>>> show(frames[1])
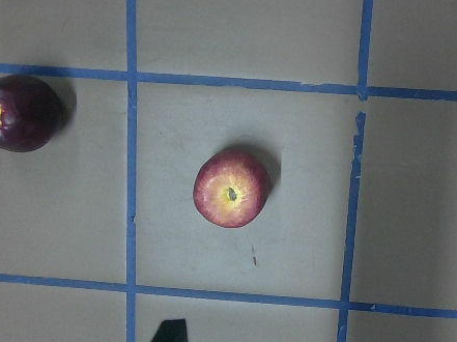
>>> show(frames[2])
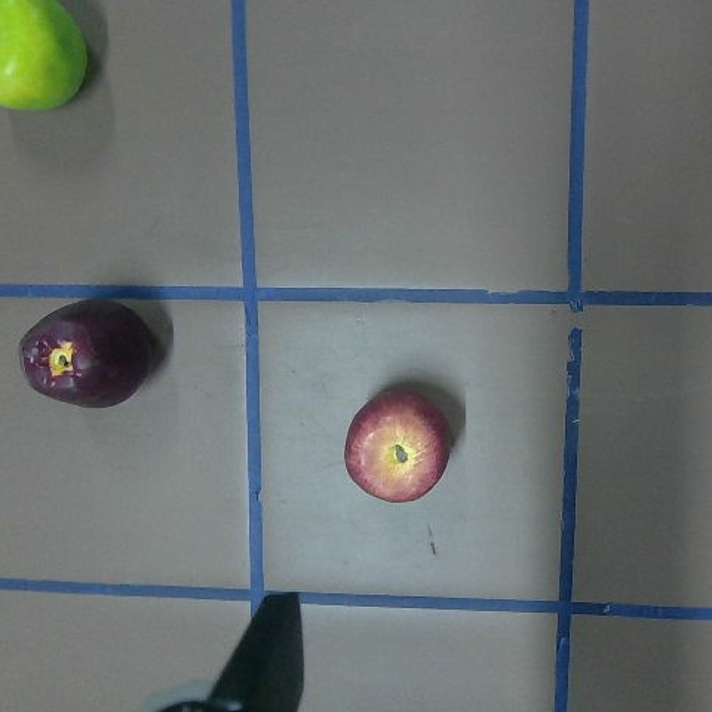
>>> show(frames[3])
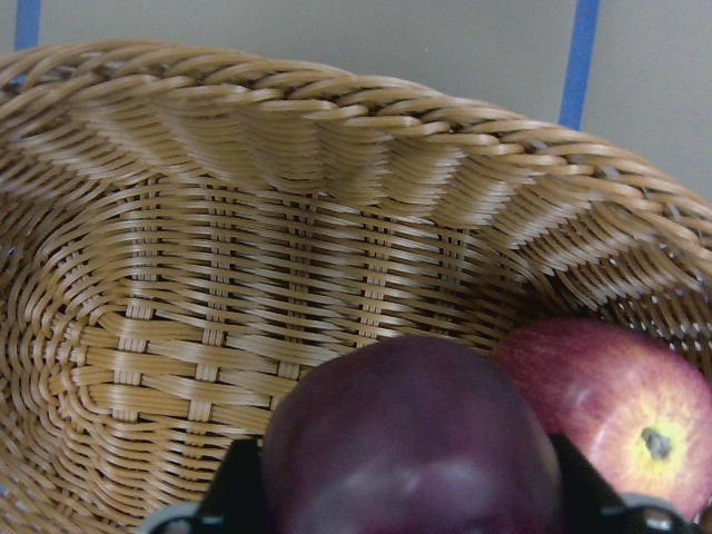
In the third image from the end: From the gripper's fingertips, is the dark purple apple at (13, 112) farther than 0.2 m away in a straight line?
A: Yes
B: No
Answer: A: Yes
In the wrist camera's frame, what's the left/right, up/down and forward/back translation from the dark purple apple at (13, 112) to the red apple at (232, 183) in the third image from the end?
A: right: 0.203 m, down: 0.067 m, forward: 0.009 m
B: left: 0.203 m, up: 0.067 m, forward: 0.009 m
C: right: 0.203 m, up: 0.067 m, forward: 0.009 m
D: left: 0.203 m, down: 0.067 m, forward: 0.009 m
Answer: A: right: 0.203 m, down: 0.067 m, forward: 0.009 m
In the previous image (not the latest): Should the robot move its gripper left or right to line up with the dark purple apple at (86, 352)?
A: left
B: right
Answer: A: left
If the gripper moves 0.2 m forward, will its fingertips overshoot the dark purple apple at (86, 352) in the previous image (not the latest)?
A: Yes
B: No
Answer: B: No
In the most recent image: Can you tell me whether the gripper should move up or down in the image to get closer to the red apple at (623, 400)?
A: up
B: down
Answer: A: up
